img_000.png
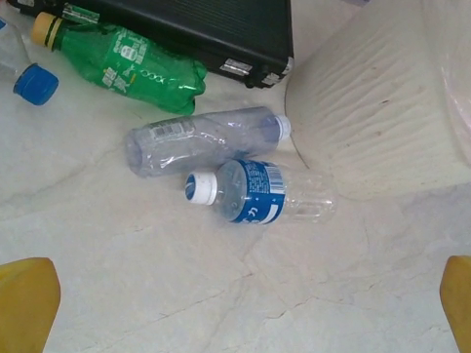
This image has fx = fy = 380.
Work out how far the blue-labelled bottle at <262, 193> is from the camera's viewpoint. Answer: Roughly 36.2 cm.
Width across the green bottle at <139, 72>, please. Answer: It measures about 5.8 cm.
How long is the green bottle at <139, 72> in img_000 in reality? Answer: 16.0 cm or so.
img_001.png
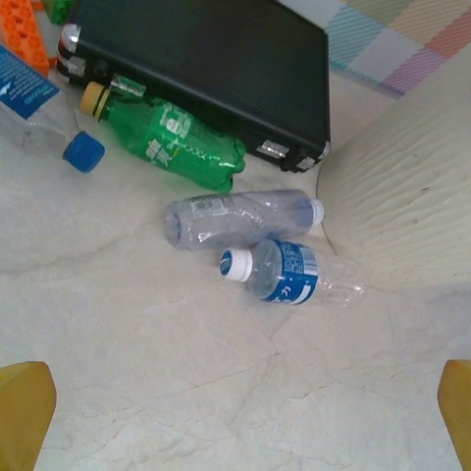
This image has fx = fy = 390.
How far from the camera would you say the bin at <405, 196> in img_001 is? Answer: I'd say 37.9 cm.
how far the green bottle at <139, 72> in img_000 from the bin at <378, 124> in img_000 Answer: roughly 23.3 cm
